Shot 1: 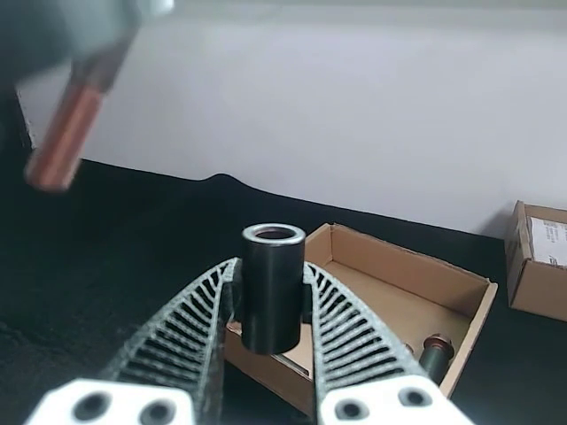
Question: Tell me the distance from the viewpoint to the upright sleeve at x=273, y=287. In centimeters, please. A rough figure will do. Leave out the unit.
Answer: 12

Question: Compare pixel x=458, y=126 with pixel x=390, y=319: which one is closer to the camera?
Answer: pixel x=390, y=319

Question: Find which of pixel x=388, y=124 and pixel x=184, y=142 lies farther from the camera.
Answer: pixel x=184, y=142

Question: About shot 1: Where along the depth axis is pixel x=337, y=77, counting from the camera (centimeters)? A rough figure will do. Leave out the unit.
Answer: 43

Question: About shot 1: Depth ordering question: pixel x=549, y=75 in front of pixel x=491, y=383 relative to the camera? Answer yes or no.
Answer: no

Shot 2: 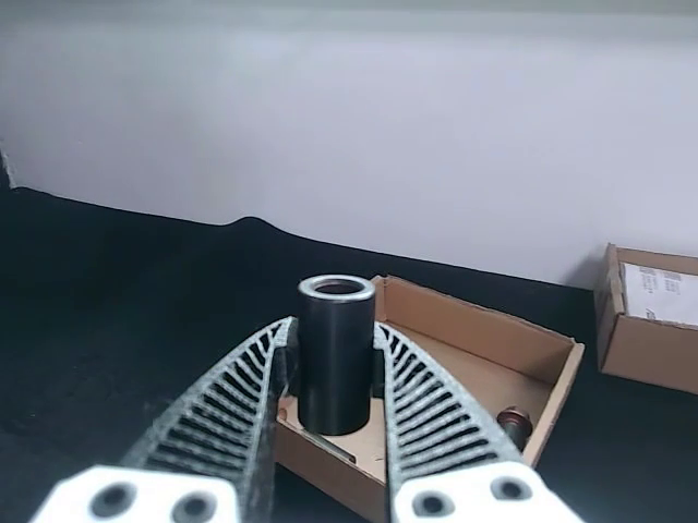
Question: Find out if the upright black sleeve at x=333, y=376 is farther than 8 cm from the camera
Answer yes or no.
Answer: yes

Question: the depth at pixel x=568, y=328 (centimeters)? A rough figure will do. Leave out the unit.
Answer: 39

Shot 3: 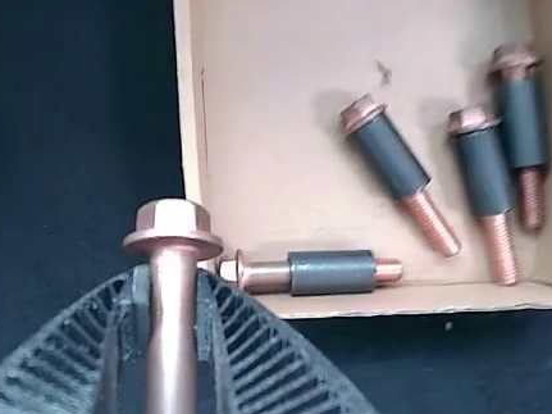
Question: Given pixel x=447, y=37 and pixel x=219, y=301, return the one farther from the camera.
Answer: pixel x=447, y=37

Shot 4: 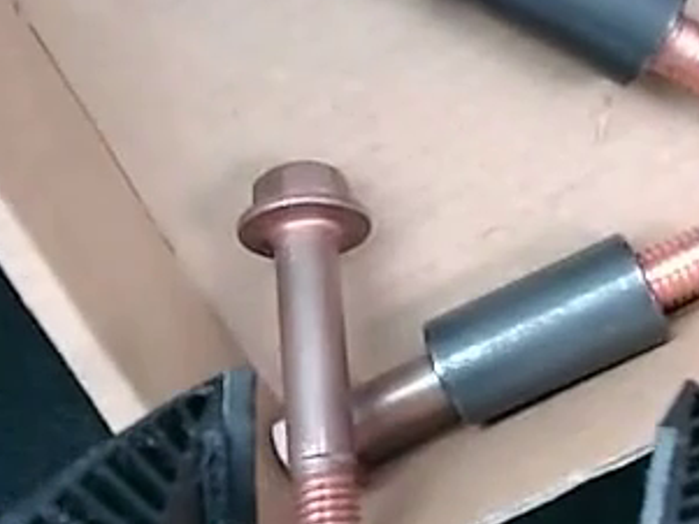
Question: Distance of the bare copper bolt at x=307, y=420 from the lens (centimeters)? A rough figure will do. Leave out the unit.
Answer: 16

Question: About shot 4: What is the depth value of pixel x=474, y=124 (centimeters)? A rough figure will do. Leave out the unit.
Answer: 18

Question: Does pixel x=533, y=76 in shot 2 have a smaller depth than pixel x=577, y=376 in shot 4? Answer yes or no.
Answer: no

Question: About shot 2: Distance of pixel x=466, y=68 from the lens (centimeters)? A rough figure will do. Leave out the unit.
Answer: 40

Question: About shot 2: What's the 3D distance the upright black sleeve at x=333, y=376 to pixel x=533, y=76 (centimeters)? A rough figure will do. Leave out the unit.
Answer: 35

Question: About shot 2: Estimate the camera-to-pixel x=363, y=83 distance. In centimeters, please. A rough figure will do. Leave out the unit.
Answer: 43

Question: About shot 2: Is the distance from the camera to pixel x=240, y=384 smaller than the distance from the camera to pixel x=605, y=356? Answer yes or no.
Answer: yes

